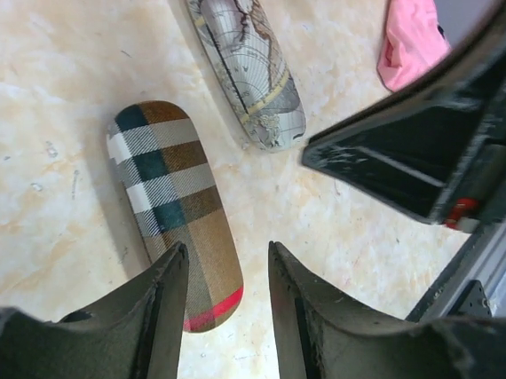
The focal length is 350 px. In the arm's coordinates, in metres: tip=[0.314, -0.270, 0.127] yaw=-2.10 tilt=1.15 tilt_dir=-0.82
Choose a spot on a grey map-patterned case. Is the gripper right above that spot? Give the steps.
Grey map-patterned case: at (236, 36)
Where the gripper would land: (145, 261)
Error right in the image ≈ 0.048 m
Error up in the image ≈ 0.167 m
Image right, in the arm's axes = (cos(yaw), sin(yaw)) = (cos(-2.10), sin(-2.10)) = (-0.505, -0.863)
Image up, in the arm's axes = (-sin(yaw), cos(yaw)) = (0.863, -0.505)
Move = error right × image right + error up × image up = 0.048 × (-0.505, -0.863) + 0.167 × (0.863, -0.505) = (0.120, -0.126) m
New position = tip + move = (0.314, -0.270) + (0.120, -0.126) = (0.434, -0.396) m
Distance to move = √(0.120² + (-0.126)²) = 0.174 m
Lined up (within 0.02 m)? 0.174 ≥ 0.02, so no
